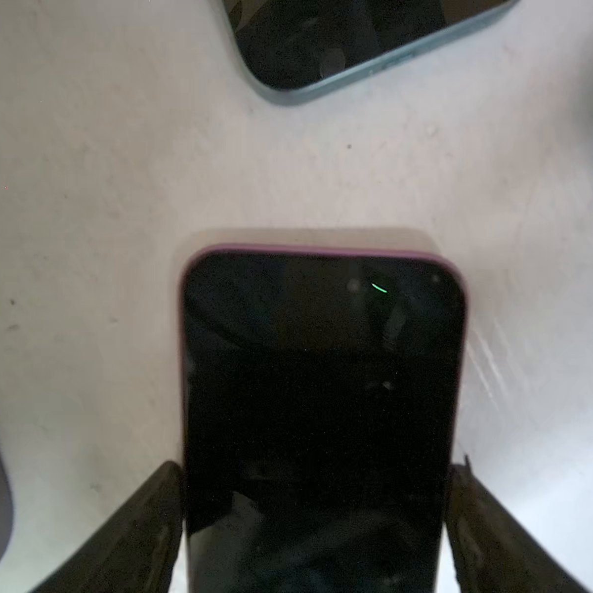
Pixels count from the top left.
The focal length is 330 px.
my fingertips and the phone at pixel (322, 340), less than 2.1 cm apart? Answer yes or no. No.
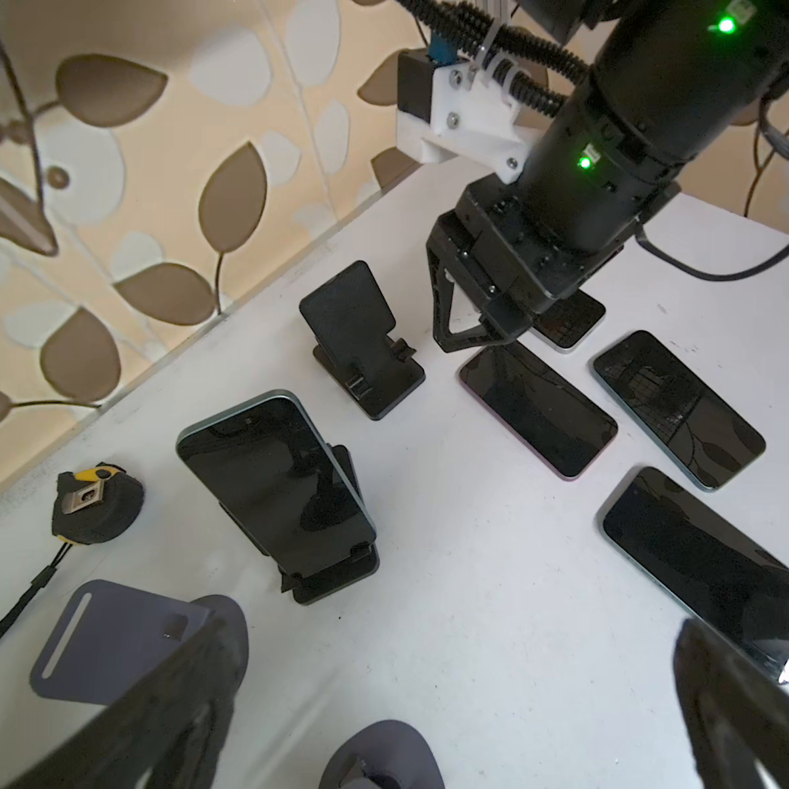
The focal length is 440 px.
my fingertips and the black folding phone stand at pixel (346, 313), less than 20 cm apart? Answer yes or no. No.
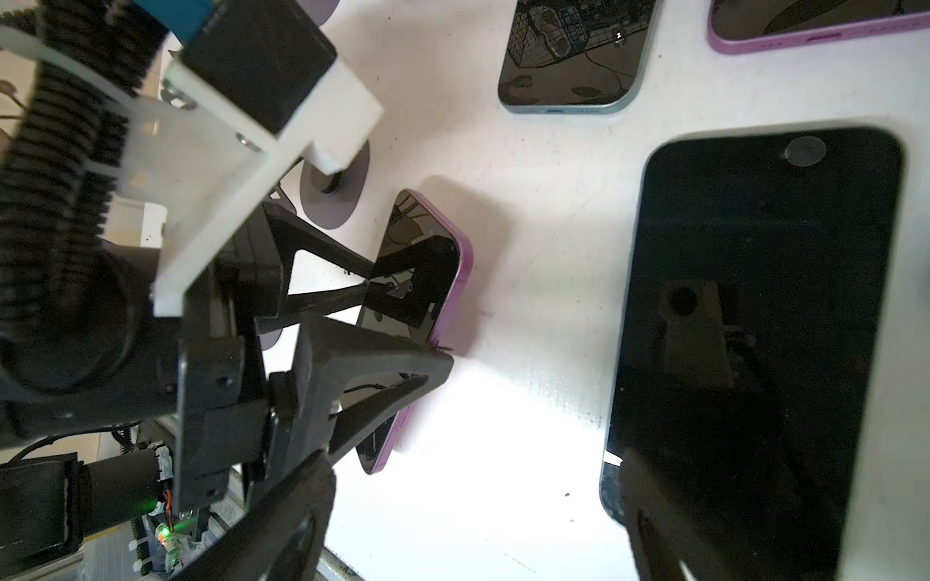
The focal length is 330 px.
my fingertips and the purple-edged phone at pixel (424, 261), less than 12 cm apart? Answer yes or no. Yes.
